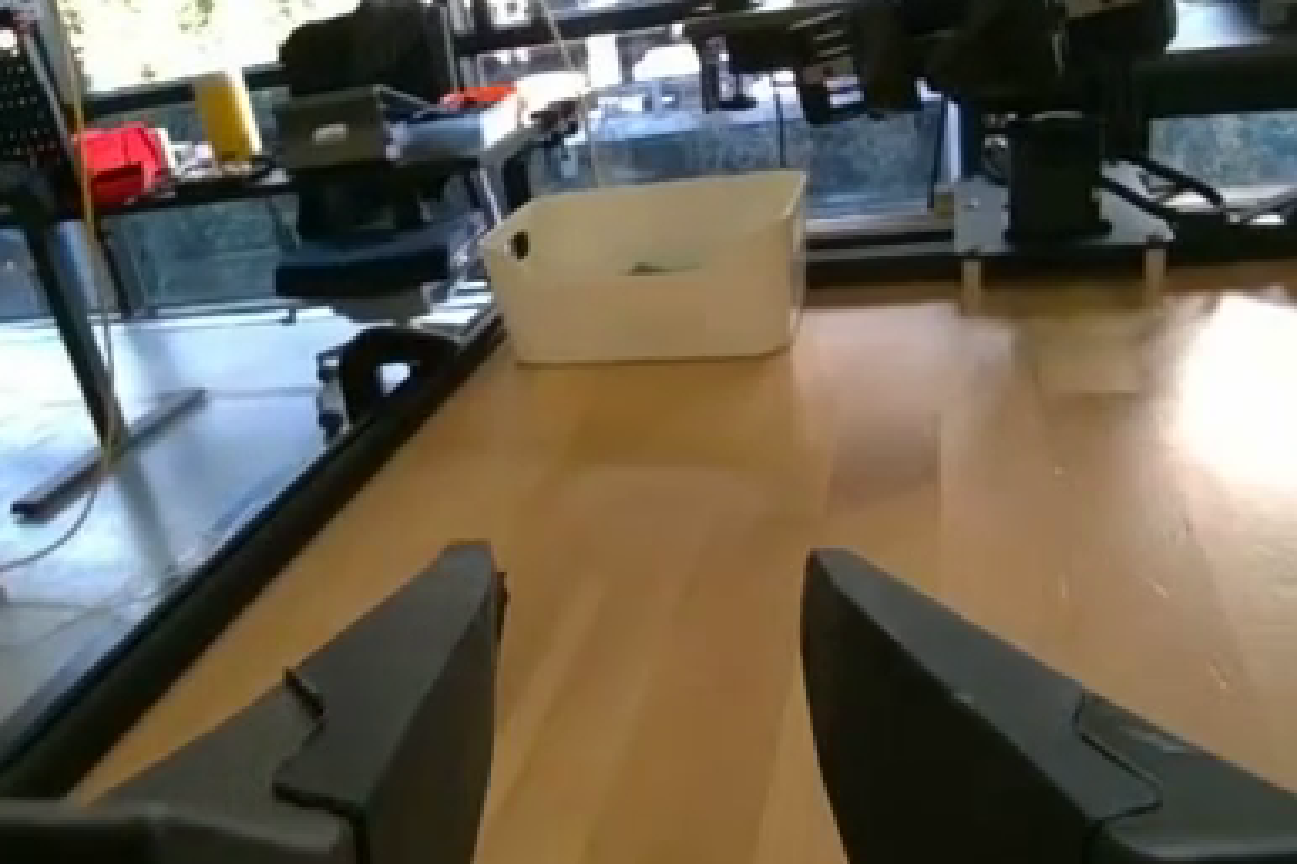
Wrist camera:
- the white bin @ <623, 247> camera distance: 79 centimeters.
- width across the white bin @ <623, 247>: 19 centimeters.
